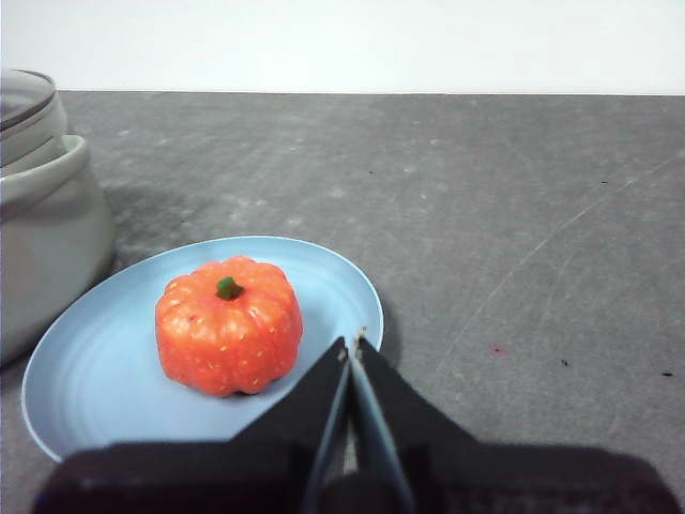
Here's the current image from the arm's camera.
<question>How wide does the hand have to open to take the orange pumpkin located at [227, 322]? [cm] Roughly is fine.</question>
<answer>7 cm</answer>
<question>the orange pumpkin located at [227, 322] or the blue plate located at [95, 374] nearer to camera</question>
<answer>The orange pumpkin</answer>
